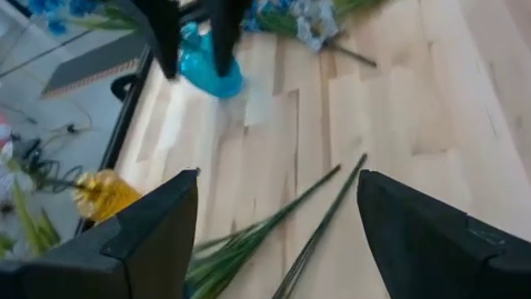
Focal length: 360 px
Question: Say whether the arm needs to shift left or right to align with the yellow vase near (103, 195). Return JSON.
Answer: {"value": "left"}

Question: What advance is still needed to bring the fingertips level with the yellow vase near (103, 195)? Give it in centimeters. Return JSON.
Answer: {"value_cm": 33.6}

